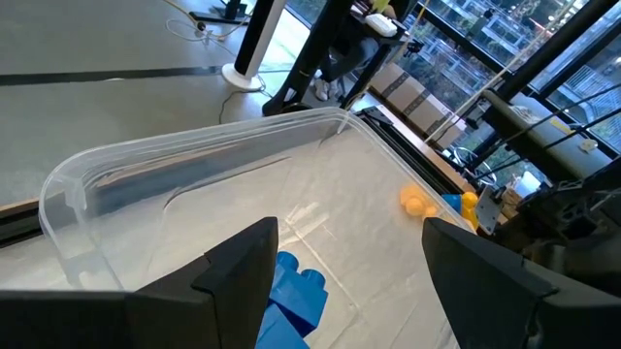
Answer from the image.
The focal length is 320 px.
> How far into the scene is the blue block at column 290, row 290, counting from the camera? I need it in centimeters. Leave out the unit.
28
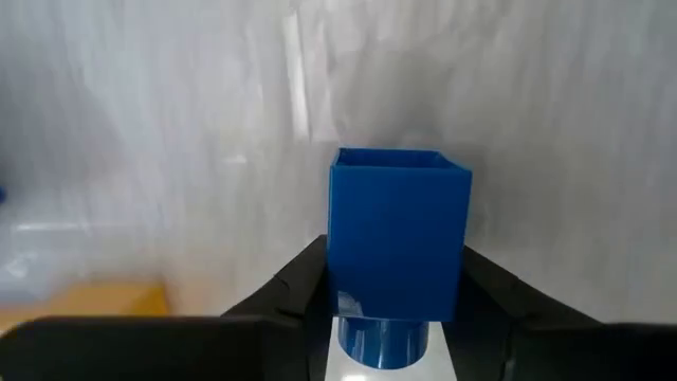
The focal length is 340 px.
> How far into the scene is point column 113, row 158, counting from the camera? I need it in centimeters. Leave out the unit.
12
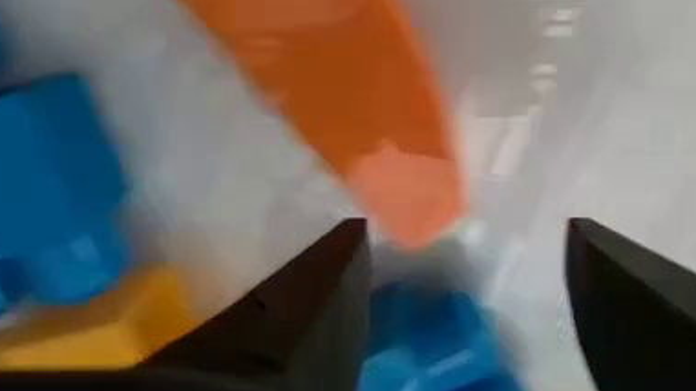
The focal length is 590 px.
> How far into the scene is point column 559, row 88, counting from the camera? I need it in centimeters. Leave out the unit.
16
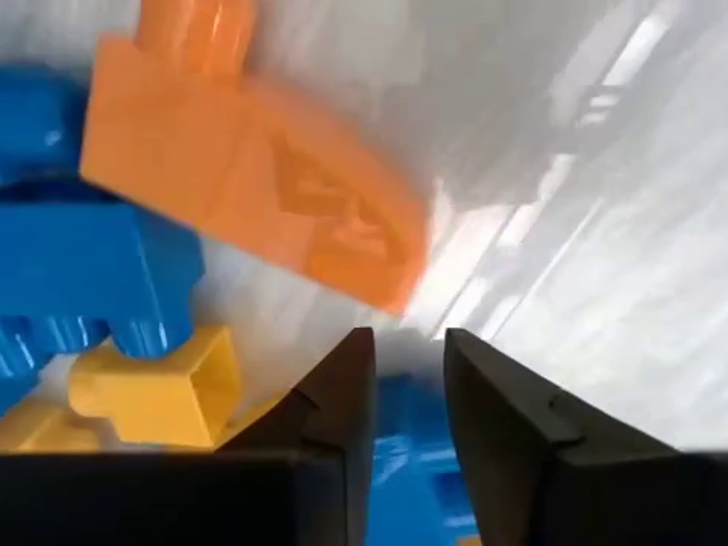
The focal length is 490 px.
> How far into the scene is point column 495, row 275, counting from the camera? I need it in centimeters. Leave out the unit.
16
